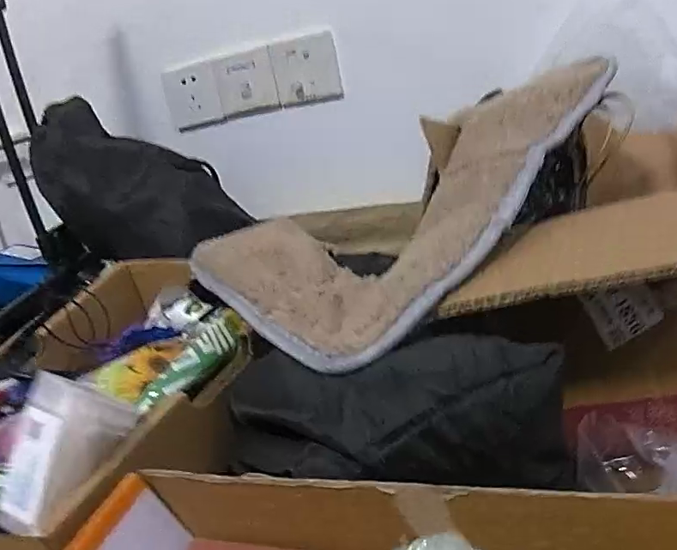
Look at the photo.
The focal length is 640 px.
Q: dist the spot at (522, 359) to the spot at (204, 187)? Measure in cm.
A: approximately 53.6 cm
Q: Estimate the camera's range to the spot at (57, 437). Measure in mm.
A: approximately 287 mm
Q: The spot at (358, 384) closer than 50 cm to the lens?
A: yes
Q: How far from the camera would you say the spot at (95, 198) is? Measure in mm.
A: approximately 678 mm
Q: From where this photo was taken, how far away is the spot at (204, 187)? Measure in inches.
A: approximately 28.4 in
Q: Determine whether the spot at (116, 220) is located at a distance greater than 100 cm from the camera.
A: no
